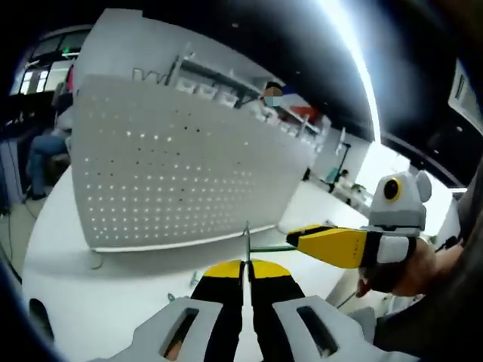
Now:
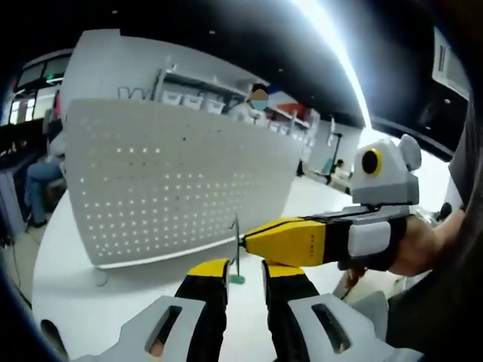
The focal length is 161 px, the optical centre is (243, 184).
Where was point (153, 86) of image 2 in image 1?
[169, 71]
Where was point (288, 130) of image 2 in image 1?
[298, 133]
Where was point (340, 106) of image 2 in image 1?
[353, 117]
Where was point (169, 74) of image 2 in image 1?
[186, 61]
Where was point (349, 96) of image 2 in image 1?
[363, 107]
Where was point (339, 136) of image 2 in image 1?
[348, 146]
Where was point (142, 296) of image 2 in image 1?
[138, 284]
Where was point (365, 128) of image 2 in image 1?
[374, 142]
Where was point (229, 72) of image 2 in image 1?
[247, 67]
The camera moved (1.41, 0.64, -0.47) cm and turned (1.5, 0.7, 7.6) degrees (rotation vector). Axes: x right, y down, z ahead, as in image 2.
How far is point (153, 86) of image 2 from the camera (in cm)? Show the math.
In image 1: (169, 71)
Lens distortion: too large to triangulate
Depth by eye ≈ 193.0 cm
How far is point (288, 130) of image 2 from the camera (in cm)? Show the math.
In image 1: (298, 133)
Lens distortion: small
Without the rotation = (298, 133) rotated by (-1.5, -0.7, -7.6) degrees = (289, 131)
Shift in x = 289 − 288 = 1 px, too small to triangulate
Depth by eye ≈ 349.4 cm
